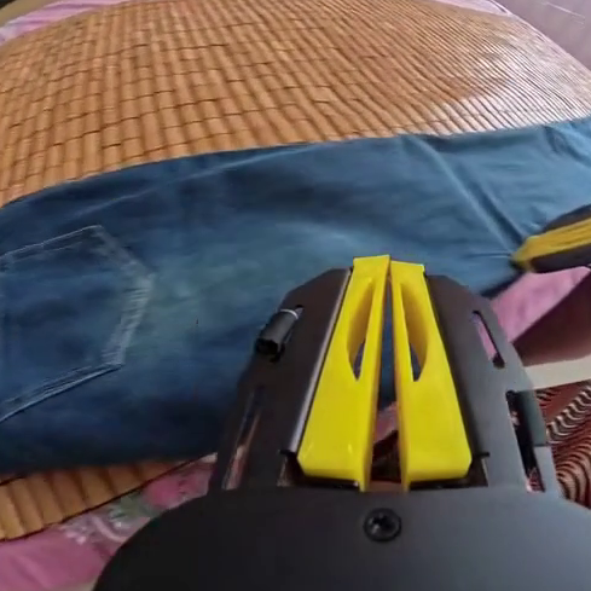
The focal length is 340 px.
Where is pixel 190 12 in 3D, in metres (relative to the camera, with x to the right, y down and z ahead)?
(-0.287, -0.612, 0.608)

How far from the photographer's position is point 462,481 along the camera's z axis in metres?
0.059

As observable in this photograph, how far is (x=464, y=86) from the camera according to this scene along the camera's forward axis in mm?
574

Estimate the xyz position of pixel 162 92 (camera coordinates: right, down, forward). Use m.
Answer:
(-0.224, -0.298, 0.464)

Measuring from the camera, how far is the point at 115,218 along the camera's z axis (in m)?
0.291

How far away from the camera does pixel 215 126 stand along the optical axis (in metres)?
0.432

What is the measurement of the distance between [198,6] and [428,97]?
59.3cm

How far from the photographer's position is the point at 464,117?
0.510 metres

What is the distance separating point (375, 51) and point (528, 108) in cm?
38.2

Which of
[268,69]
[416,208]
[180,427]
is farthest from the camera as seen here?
[268,69]

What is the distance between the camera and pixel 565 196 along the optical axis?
412 millimetres

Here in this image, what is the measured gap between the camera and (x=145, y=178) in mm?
315

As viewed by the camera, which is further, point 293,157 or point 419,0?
point 419,0

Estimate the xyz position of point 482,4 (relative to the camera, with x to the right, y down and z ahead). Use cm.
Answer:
(76.4, -134.2, 102.7)

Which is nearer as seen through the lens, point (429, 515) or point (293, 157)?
point (429, 515)

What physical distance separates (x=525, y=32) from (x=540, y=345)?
1.341 meters

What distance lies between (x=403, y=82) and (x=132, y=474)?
0.700m

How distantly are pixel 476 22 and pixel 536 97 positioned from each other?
1.749 ft

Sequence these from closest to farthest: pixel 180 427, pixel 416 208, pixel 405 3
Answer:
pixel 180 427
pixel 416 208
pixel 405 3

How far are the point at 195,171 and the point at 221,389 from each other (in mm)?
213

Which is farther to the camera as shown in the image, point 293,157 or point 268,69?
point 268,69

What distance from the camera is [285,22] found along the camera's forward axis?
61.8 centimetres

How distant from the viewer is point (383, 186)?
1.234 feet
